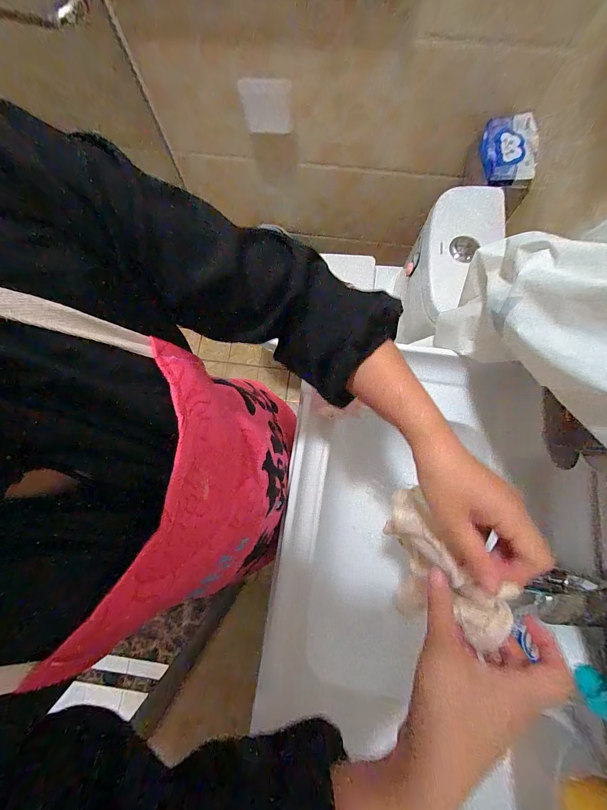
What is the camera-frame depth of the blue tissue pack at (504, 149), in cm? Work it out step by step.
Opposite edges: (509, 115), (509, 186)
Physical span parallel to the image plane ≈ 16.8 cm
Apparent span = 186 − 115 = 71 px
Focal length ≈ 300 px
Depth = focal length × physical span ÷ apparent span = 300 × 16.8 ÷ 71 = 71.0 cm
